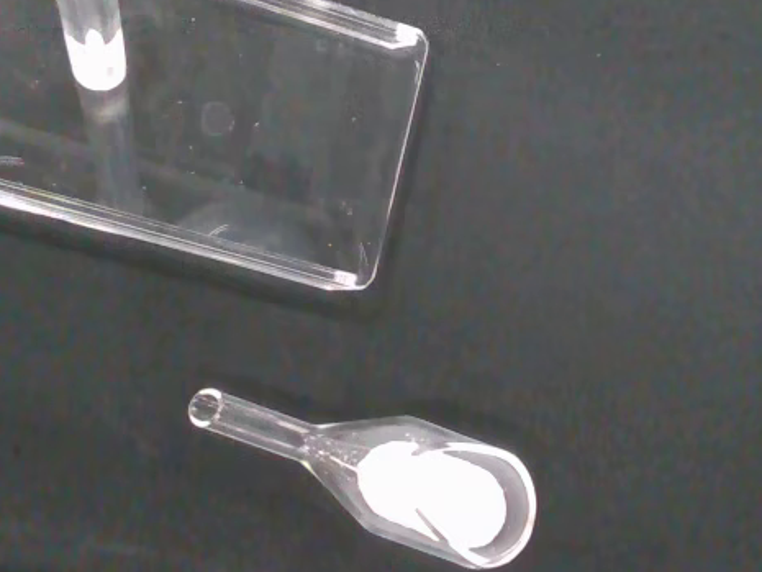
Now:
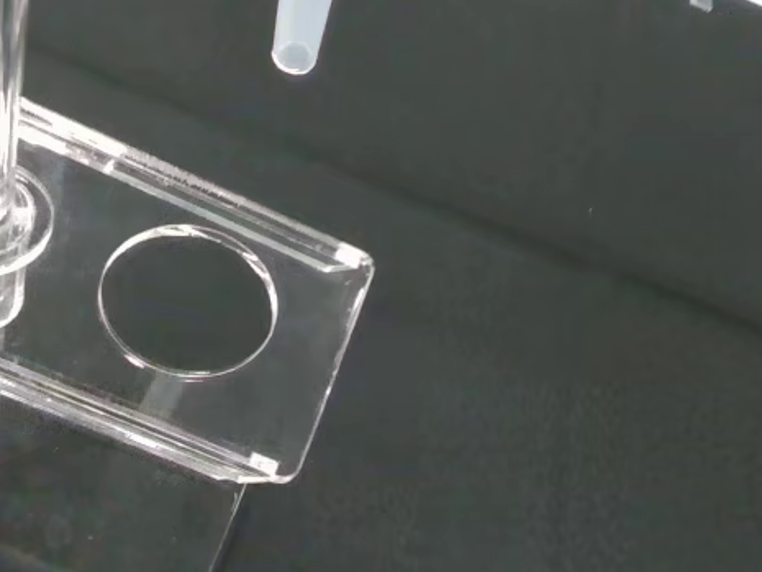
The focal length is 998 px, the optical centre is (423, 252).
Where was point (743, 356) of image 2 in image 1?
out of view
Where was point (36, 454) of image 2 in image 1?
[174, 31]
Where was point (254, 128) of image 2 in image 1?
out of view
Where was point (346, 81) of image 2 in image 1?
out of view
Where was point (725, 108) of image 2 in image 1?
out of view
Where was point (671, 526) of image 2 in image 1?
out of view
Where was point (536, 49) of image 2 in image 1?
out of view
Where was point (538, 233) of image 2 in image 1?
out of view
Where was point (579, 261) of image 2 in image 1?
out of view
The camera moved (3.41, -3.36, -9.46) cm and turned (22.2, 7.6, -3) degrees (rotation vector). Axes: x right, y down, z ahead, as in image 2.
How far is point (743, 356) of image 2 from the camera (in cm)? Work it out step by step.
In image 1: out of view, so can't triangulate
Depth ≈ 59.9 cm
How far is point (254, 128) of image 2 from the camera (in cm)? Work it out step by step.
In image 1: out of view, so can't triangulate
Depth ≈ 55.3 cm
